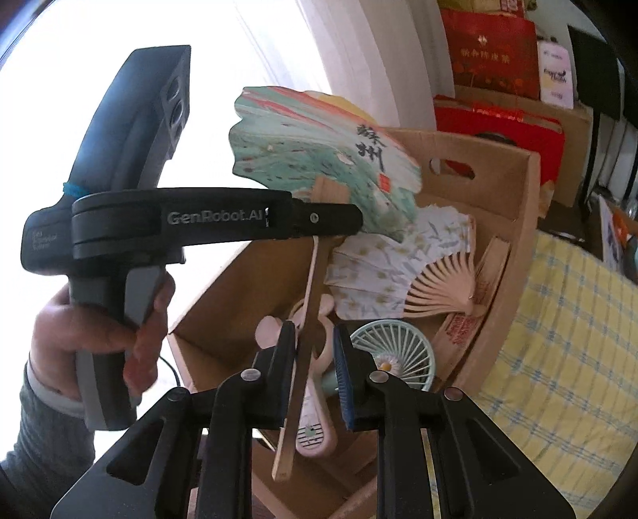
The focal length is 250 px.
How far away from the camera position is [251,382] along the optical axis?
7.4cm

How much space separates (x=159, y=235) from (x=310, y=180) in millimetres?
112

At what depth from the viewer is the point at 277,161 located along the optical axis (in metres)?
0.156

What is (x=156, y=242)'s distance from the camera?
0.229 ft

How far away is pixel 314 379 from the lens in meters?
0.202

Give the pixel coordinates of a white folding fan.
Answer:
(403,272)

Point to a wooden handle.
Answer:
(302, 339)

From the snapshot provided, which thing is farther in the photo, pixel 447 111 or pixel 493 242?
pixel 447 111

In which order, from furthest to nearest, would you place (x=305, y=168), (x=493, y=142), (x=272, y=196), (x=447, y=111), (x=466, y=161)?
(x=447, y=111) > (x=466, y=161) > (x=493, y=142) > (x=305, y=168) > (x=272, y=196)

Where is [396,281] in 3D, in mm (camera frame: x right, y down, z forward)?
(90, 18, 256)

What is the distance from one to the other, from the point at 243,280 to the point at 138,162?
0.191 meters

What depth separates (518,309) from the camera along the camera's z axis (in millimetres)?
191

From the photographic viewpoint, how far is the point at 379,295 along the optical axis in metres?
0.255

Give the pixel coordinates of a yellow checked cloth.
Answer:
[566,359]

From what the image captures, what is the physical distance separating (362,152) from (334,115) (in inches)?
1.90

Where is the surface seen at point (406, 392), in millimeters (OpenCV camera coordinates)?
(31, 42, 69)

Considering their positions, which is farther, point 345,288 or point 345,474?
point 345,288

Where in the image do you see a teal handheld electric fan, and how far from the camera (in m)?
(394, 355), 0.184 m

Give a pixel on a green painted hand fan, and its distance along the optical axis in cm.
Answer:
(319, 159), 16.8 cm

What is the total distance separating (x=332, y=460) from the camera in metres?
0.177

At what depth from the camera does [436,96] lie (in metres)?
0.433

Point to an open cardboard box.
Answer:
[514, 248]

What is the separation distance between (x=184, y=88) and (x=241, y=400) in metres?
0.150
